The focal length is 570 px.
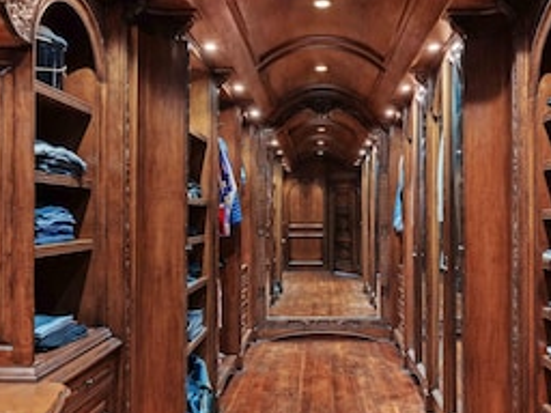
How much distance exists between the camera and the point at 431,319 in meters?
4.17

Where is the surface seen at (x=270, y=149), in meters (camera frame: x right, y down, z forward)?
(-0.04, -0.73, 7.42)

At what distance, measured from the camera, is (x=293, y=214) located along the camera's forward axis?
12.5 meters

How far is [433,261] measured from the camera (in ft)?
13.2

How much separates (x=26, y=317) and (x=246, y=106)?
146 inches

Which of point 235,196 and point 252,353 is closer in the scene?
point 235,196

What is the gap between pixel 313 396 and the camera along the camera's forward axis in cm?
453

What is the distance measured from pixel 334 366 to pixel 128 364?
306 centimetres

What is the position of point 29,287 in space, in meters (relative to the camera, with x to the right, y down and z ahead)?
(-0.85, 0.28, 2.08)

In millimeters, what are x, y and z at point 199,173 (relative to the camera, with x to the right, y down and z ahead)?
(-523, -233, 4135)

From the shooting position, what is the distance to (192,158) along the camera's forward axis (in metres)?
4.16

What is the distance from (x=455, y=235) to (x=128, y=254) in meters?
1.84

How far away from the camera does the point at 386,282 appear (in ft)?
21.5

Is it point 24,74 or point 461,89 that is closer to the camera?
point 24,74

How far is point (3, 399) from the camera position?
1856 mm

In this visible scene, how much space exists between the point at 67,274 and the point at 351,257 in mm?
9848

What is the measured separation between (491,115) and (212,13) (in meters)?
1.57

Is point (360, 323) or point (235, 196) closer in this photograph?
point (235, 196)

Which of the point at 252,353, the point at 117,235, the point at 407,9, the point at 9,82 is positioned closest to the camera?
the point at 9,82

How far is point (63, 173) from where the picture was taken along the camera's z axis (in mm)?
2402

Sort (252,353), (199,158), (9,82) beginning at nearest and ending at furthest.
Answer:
1. (9,82)
2. (199,158)
3. (252,353)

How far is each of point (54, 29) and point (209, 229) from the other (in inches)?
65.0

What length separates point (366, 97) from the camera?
19.8ft
